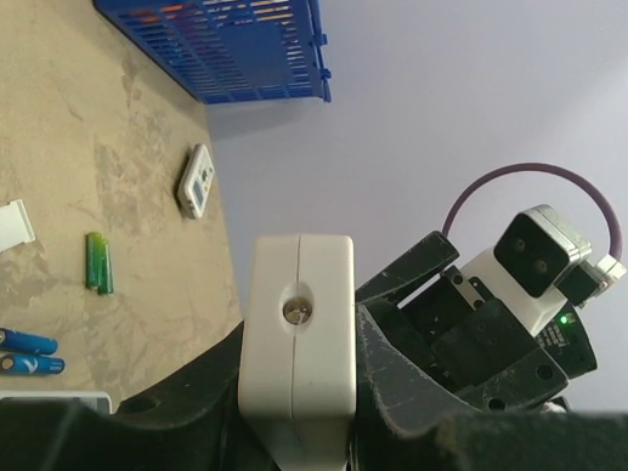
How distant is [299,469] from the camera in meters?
0.12

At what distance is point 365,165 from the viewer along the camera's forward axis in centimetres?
80.8

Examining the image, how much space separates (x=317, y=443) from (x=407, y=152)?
74.8 cm

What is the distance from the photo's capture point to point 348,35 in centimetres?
81.8

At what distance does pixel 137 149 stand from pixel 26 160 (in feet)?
0.60

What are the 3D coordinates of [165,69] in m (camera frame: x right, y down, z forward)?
(-0.190, -0.213, 0.614)

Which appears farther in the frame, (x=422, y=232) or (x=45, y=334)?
(x=422, y=232)

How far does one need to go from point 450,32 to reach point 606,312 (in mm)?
541

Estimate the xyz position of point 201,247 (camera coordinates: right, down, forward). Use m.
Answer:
(-0.151, 0.015, 0.645)

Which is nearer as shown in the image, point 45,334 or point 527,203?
point 45,334

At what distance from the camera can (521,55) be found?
2.566 ft

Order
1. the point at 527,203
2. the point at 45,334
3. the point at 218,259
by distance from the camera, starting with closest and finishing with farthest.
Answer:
the point at 45,334
the point at 218,259
the point at 527,203

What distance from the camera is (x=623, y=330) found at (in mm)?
746

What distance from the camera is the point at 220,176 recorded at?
83.2 centimetres

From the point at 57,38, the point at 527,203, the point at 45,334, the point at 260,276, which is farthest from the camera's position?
the point at 527,203

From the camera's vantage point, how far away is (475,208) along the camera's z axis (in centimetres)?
78.3

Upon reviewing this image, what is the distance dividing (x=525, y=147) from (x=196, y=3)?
57.5 cm

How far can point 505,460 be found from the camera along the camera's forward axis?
30mm

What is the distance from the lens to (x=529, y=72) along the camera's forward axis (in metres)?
0.78

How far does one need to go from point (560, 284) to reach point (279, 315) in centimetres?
24.0

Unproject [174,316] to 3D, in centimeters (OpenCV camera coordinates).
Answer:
(-14.8, 8.6, 51.2)

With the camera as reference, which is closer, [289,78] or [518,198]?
[289,78]

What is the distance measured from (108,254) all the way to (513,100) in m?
0.68
